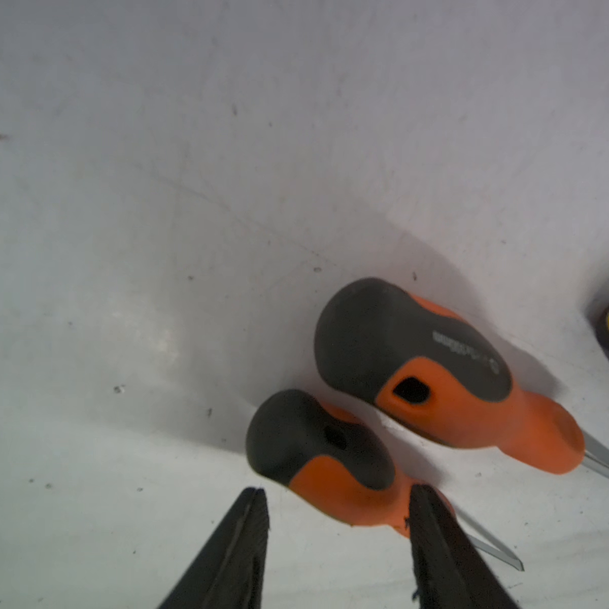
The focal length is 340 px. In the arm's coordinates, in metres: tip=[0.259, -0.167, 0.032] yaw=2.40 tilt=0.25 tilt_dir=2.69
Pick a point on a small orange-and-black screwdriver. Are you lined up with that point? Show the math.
Small orange-and-black screwdriver: at (331, 465)
Where the gripper would land: (329, 499)
Gap right in the image ≈ 0.000 m
Gap up in the image ≈ 0.016 m
Image right, in the arm's axes = (cos(yaw), sin(yaw)) = (cos(2.40), sin(2.40)) = (-0.737, 0.675)
Image up, in the arm's axes = (-sin(yaw), cos(yaw)) = (-0.675, -0.737)
Move = gap right * image right + gap up * image up = 0.000 * (-0.737, 0.675) + 0.016 * (-0.675, -0.737) = (-0.011, -0.012) m
Target = tip + move = (0.259, -0.167) + (-0.011, -0.012) = (0.248, -0.179) m
Distance to move = sqrt((-0.011)^2 + (-0.012)^2) = 0.016 m
Lined up (within 0.02 m)? 0.016 < 0.02, so yes
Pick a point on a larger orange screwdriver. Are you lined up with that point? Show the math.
Larger orange screwdriver: at (431, 378)
Where the gripper would land: (329, 499)
Gap right in the image ≈ 0.021 m
Gap up in the image ≈ 0.041 m
Image right, in the arm's axes = (cos(yaw), sin(yaw)) = (cos(2.40), sin(2.40)) = (-0.737, 0.675)
Image up, in the arm's axes = (-sin(yaw), cos(yaw)) = (-0.675, -0.737)
Move = gap right * image right + gap up * image up = 0.021 * (-0.737, 0.675) + 0.041 * (-0.675, -0.737) = (-0.043, -0.016) m
Target = tip + move = (0.259, -0.167) + (-0.043, -0.016) = (0.216, -0.183) m
Distance to move = sqrt((-0.043)^2 + (-0.016)^2) = 0.046 m
Lined up (within 0.02 m)? 0.046 >= 0.02, so no
